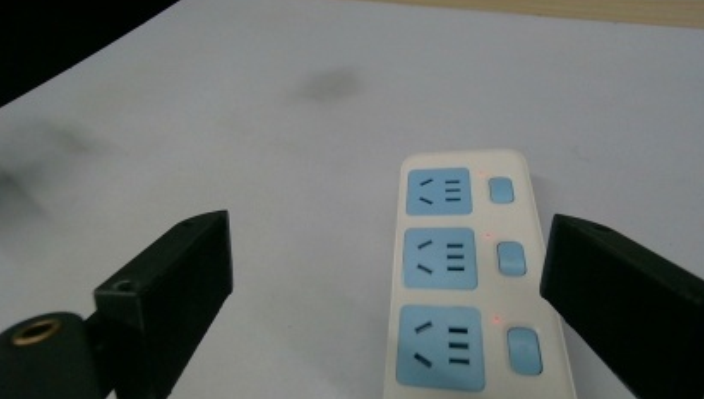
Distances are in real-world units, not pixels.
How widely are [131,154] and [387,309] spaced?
0.29m

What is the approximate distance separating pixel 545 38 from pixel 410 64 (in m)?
0.11

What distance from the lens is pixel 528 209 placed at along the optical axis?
0.606 feet

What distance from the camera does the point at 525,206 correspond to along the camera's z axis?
0.612ft

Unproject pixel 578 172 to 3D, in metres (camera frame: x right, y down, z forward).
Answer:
(0.138, -0.017, 0.227)

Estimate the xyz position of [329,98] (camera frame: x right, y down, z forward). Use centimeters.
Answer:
(-2.0, -9.0, 33.1)

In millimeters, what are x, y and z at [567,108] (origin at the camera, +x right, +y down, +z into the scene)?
(151, -63, 260)

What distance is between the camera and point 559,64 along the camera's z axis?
0.954 feet

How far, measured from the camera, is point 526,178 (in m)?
0.20

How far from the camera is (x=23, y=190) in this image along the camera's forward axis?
35.1cm

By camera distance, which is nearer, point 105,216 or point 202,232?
point 202,232

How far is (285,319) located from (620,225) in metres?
0.19

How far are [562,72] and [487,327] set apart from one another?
22.5 centimetres

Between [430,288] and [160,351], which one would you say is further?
[430,288]

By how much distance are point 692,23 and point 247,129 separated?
36.2 centimetres

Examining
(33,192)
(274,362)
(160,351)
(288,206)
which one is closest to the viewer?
(160,351)

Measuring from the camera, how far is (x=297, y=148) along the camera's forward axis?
29.8 cm

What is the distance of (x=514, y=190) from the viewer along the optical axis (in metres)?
0.19

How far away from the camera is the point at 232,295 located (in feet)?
0.74

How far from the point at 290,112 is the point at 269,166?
6.7 centimetres

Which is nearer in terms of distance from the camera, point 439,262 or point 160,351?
point 160,351

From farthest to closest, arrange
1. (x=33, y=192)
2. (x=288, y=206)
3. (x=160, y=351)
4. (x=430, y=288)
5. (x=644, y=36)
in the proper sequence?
1. (x=33, y=192)
2. (x=644, y=36)
3. (x=288, y=206)
4. (x=430, y=288)
5. (x=160, y=351)

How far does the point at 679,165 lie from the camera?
215mm
